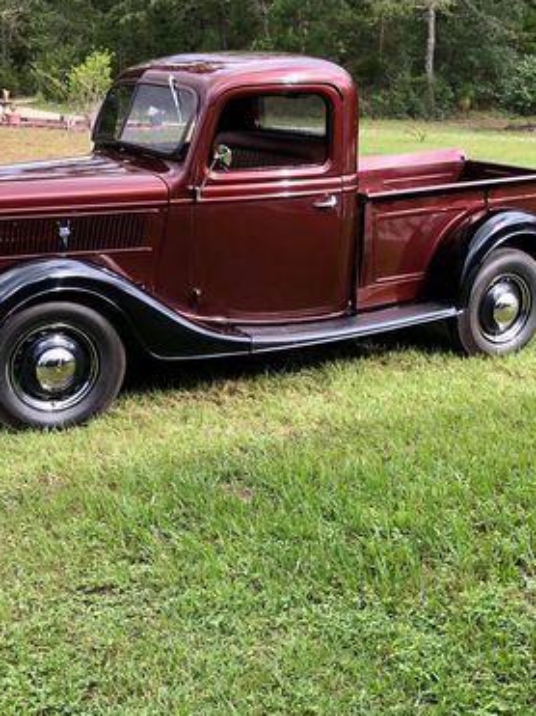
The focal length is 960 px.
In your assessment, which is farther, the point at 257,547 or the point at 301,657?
the point at 257,547

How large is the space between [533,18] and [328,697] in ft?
121

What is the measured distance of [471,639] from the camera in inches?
111

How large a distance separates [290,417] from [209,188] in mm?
1206

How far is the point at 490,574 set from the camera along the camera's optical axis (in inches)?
125

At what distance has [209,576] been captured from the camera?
124 inches

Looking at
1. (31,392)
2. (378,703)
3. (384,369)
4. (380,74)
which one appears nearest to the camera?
(378,703)

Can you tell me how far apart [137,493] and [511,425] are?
5.81 ft

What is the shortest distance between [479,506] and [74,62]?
126 feet

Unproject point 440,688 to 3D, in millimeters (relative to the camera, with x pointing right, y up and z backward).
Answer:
(461, -883, -2590)

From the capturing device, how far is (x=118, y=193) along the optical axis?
459cm

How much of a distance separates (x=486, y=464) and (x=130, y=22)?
3818cm

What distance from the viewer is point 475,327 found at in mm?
5643

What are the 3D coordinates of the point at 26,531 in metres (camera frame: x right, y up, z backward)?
(-0.88, -0.63, -3.45)

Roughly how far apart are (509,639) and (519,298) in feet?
11.0

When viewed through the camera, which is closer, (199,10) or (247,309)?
(247,309)

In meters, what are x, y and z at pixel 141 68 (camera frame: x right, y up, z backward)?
(-0.72, 1.65, -5.45)

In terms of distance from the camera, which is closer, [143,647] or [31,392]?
[143,647]

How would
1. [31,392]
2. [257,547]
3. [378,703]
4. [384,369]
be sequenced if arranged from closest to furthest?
[378,703], [257,547], [31,392], [384,369]

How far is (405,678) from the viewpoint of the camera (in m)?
2.63

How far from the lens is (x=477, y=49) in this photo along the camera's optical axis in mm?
33645

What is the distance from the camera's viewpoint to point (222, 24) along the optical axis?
3878cm

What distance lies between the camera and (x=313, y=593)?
3.06 m
